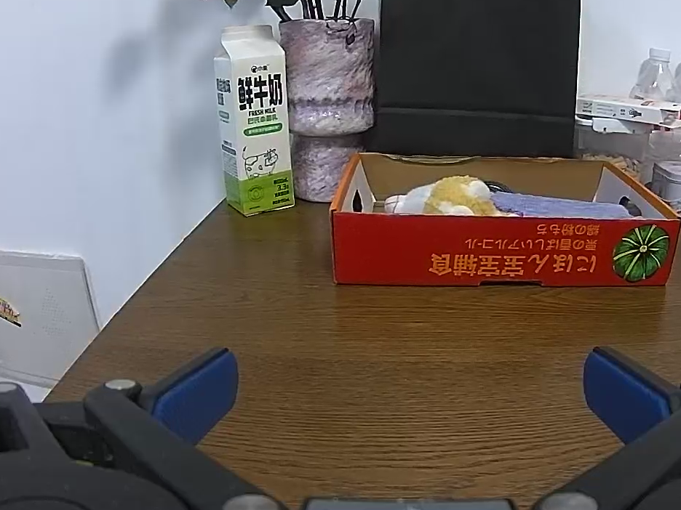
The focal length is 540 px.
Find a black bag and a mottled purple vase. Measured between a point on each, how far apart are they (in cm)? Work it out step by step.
Black bag: pixel (476, 66), depth ≈ 64.8 cm
Mottled purple vase: pixel (327, 56), depth ≈ 63.0 cm
Gap across the image ≈ 18.2 cm
Depth gap = 64.8 - 63.0 = 1.8 cm
Total distance = √(gap across the image² + depth gap²) = √(18.2² + 1.8²) = 18.3 cm
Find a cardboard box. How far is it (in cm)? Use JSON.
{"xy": [375, 246], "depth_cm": 46.9}
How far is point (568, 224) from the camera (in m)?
0.461
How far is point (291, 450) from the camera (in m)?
0.287
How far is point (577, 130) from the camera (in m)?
0.680
